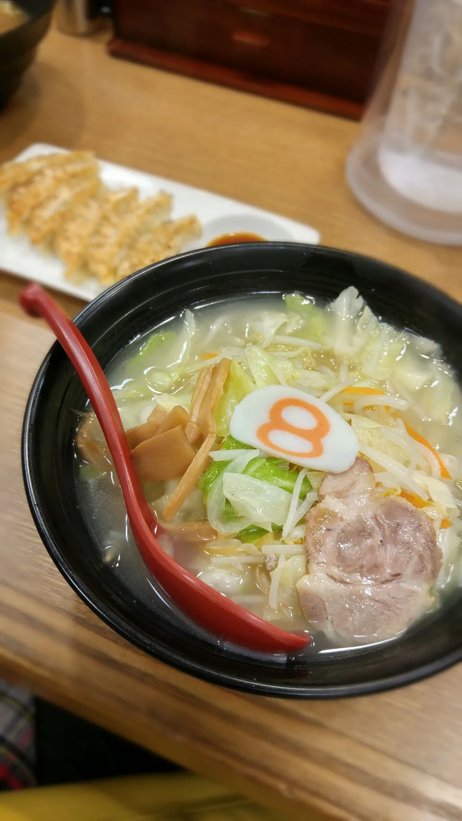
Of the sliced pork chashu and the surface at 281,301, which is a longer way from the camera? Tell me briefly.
The surface at 281,301 is farther.
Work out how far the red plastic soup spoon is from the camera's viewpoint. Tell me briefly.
The red plastic soup spoon sits about 29.3cm away.
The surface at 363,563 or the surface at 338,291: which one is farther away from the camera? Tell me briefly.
My answer is the surface at 338,291.
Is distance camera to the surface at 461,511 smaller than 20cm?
no
